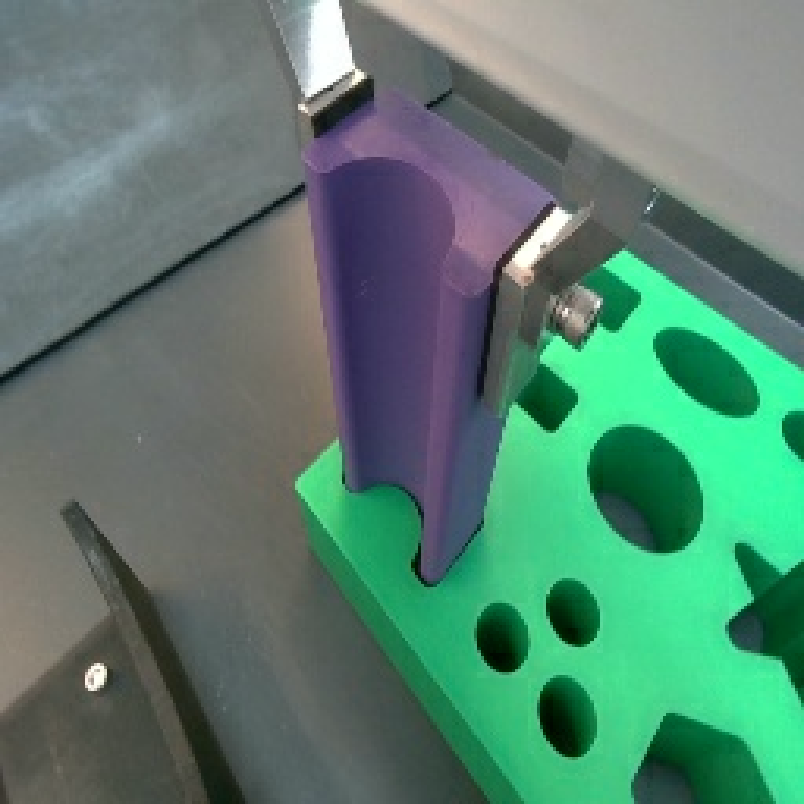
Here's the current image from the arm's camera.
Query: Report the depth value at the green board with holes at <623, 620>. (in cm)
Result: 19.4
